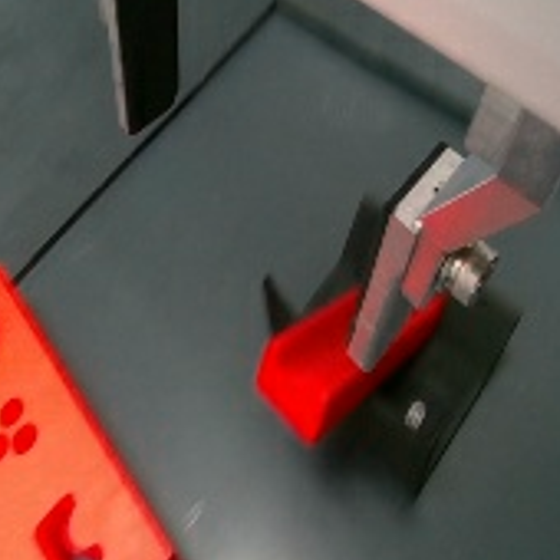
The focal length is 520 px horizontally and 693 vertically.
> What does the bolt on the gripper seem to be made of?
The bolt seems to be made of shiny metal.
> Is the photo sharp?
No, the photo is rather soft and low in resolution.
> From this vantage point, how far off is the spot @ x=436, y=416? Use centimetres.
34.6 cm
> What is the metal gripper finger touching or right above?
The metal finger is at a bright red block-like piece.
